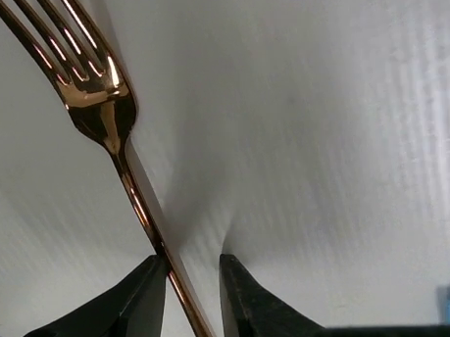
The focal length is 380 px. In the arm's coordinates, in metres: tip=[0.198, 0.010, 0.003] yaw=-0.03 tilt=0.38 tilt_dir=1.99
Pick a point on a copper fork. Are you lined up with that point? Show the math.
Copper fork: at (110, 107)
Where the gripper would land: (190, 261)
Offset right in the image ≈ -0.021 m
Offset up in the image ≈ 0.061 m
Image right, in the arm's axes = (cos(yaw), sin(yaw)) = (cos(-0.03), sin(-0.03)) = (1.000, -0.030)
Image up, in the arm's axes = (-sin(yaw), cos(yaw)) = (0.030, 1.000)
Move = offset right × image right + offset up × image up = -0.021 × (1.000, -0.030) + 0.061 × (0.030, 1.000) = (-0.019, 0.062) m
New position = tip + move = (0.198, 0.010) + (-0.019, 0.062) = (0.179, 0.072) m
Length of the move = √((-0.019)² + 0.062²) = 0.065 m
Lined up (within 0.02 m)? 0.065 ≥ 0.02, so no
